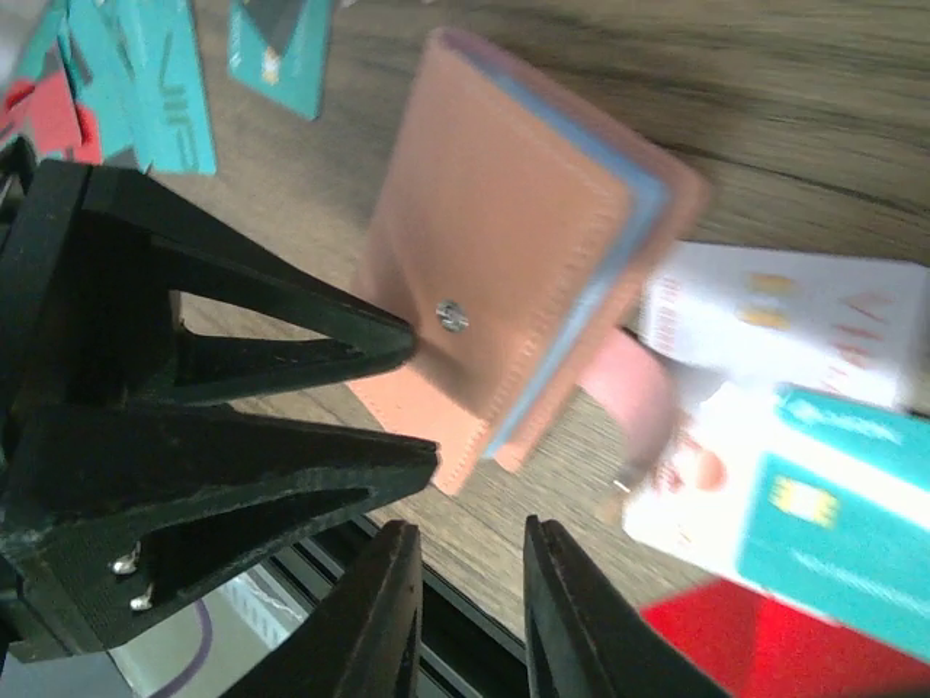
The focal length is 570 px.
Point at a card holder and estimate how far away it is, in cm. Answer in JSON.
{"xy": [525, 218], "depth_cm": 12.1}
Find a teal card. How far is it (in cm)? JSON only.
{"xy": [279, 37], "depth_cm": 19.4}
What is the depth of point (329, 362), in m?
0.152
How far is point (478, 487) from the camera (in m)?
0.200
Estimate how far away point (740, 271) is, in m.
0.124
